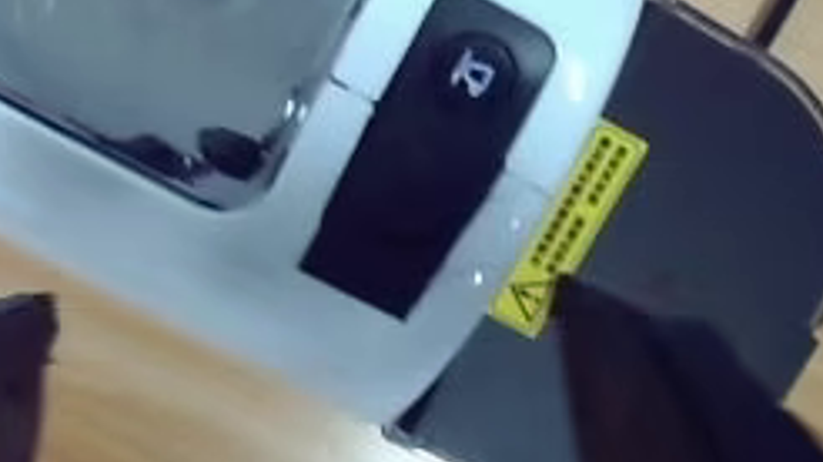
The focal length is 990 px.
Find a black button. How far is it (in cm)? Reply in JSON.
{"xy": [476, 71], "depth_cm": 14.5}
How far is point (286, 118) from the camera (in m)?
0.147
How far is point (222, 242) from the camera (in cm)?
15.6
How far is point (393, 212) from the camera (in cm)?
14.9
